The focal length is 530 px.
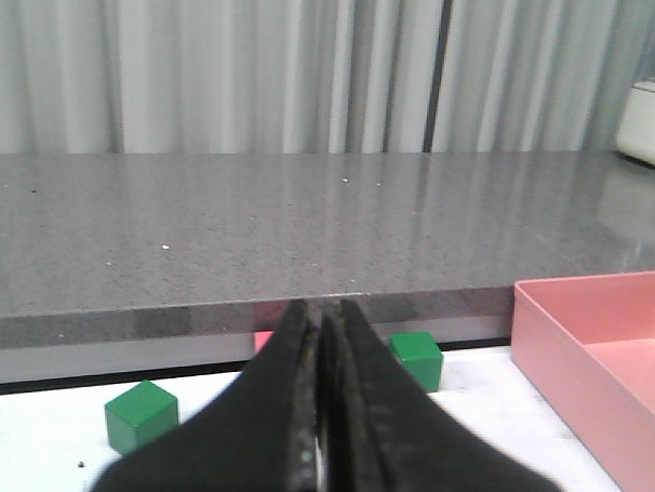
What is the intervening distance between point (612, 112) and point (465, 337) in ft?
3.103

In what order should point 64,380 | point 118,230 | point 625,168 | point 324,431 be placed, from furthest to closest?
1. point 625,168
2. point 118,230
3. point 64,380
4. point 324,431

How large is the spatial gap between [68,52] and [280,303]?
29.83 inches

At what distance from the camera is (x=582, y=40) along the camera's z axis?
1230 millimetres

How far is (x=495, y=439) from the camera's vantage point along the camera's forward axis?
54.9cm

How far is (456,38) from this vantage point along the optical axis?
114.5 cm

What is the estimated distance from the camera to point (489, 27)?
116.8 centimetres

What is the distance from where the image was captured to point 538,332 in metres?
0.595

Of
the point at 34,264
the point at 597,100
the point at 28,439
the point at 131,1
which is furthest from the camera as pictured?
the point at 597,100

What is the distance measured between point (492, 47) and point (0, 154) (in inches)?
42.20

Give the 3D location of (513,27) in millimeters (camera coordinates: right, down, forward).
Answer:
(416, -488, 1168)

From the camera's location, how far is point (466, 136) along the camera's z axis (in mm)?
1279

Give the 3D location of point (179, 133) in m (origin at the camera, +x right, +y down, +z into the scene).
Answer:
(-0.325, -0.248, 1.160)

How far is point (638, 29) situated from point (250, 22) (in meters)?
0.906

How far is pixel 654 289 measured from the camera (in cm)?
68.4

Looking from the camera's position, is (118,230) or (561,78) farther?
(561,78)

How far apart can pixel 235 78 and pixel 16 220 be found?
1.708 ft

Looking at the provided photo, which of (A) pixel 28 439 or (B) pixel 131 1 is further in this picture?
(B) pixel 131 1

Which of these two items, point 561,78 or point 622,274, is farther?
point 561,78

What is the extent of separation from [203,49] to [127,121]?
0.223 meters

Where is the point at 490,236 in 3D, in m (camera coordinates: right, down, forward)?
(0.243, -0.015, 0.794)

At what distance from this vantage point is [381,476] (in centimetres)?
6.4

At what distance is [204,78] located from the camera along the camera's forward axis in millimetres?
1113
